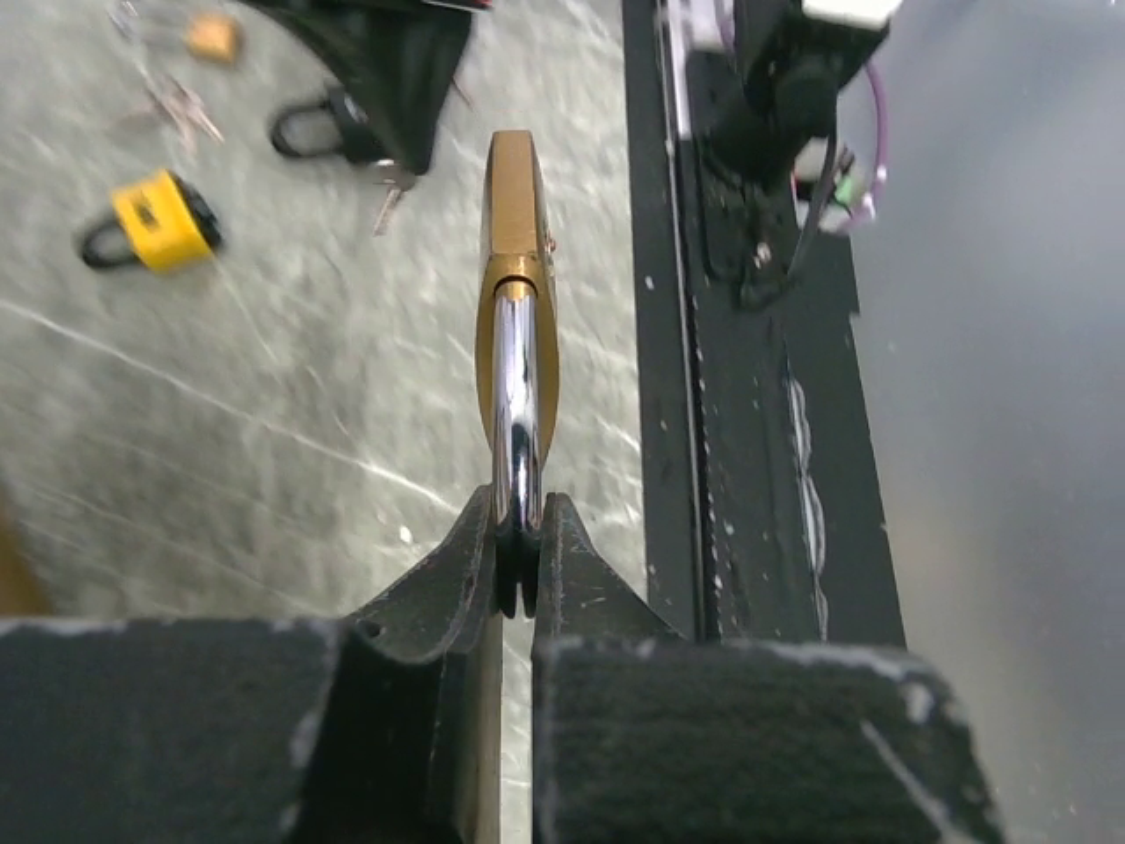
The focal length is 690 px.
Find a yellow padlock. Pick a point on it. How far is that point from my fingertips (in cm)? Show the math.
Where the fingertips would meet: at (532, 508), depth ≈ 14.9 cm
Yellow padlock: at (169, 227), depth ≈ 36.4 cm
Forward = object depth - fingertip depth = 36.4 - 14.9 = 21.5 cm
Right of the fingertips ≈ -20.2 cm
Down from the fingertips ≈ -12.4 cm
Distance = sqrt(forward^2 + right^2 + down^2) = sqrt(21.5^2 + (-20.2)^2 + (-12.4)^2) = 32.0 cm
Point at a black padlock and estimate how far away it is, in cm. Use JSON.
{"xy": [357, 145], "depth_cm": 41.4}
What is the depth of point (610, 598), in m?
0.088
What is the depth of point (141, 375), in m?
0.364
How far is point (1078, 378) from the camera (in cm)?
50.0
